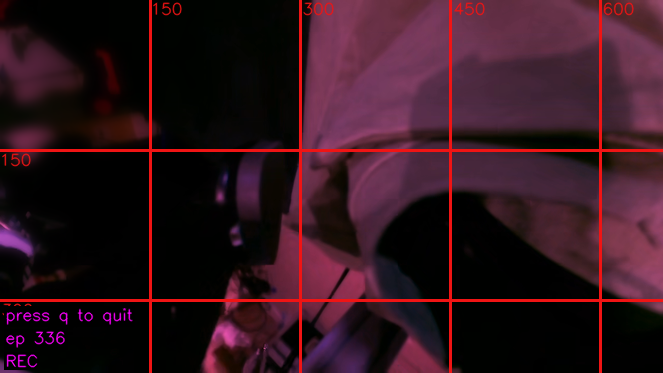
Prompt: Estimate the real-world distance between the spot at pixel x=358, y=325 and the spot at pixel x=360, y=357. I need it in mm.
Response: The segment joining the spot at pixel x=358, y=325 and the spot at pixel x=360, y=357 has a length of 26 millimeters.

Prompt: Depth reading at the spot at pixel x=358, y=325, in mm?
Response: The spot at pixel x=358, y=325 sits 260 millimeters from the camera.

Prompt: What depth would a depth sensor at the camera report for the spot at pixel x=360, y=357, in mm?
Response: From where the picture was taken, the spot at pixel x=360, y=357 is about 242 millimeters away.

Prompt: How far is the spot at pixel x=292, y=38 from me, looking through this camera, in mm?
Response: The camera sees the spot at pixel x=292, y=38 at a depth of 178 millimeters.

